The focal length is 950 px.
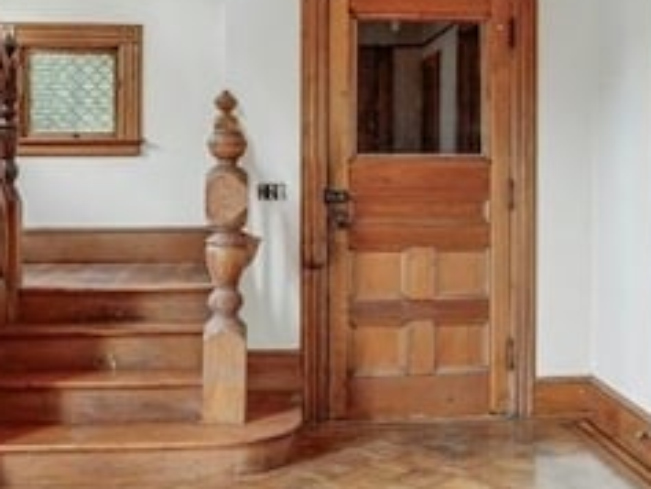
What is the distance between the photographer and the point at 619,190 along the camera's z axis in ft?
14.5

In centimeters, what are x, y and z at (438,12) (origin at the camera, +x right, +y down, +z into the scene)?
(57, -118, 472)

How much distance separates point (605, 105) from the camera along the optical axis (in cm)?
457

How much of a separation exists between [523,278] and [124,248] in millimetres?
2514

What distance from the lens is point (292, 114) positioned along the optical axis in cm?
469

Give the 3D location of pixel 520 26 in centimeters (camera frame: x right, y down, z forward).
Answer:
(99, -111, 470)

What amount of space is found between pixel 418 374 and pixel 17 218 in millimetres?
2073

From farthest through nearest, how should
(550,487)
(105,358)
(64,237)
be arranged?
(64,237) → (105,358) → (550,487)

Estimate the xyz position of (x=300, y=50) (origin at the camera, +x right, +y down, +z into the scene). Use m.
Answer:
(-0.11, -0.96, 4.67)

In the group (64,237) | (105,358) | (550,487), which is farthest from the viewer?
(64,237)

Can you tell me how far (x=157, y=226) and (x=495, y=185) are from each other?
2.25 meters

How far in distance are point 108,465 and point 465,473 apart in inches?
56.5

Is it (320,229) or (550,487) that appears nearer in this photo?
(550,487)

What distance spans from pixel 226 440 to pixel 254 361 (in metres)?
0.75

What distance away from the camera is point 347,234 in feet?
15.6

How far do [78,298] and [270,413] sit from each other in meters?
1.11

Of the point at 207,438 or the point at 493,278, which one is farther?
the point at 493,278

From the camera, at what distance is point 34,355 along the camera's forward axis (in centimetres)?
450

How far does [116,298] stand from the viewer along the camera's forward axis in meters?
4.68

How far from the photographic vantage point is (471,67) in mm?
4778

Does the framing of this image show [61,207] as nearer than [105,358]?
No

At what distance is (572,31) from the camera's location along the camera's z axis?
4721 mm

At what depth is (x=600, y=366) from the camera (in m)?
4.72
